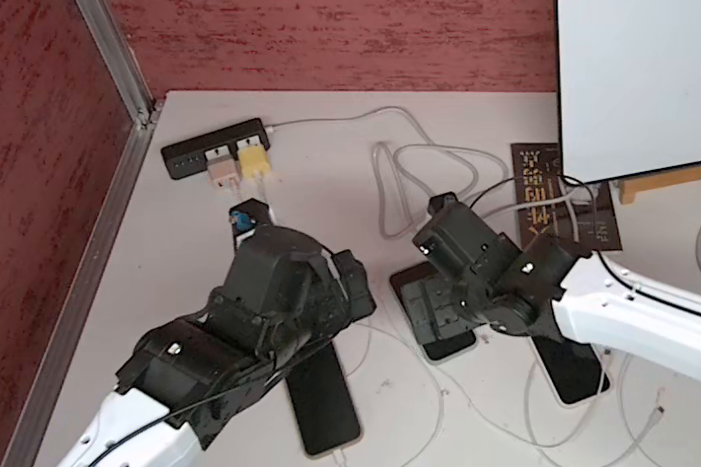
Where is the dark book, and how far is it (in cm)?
(542, 194), 109.8 cm
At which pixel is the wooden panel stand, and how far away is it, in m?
(629, 191), 1.082 m
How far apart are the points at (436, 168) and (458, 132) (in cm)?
9.4
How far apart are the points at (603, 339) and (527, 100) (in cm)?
71.6
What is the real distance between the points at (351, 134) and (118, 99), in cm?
40.0
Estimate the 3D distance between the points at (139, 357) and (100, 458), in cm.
7.2
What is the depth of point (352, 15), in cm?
113.4
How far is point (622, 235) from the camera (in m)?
1.065
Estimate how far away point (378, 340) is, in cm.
96.4
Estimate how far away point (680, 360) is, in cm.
53.7
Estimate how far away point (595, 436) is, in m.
0.884
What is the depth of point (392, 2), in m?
1.115
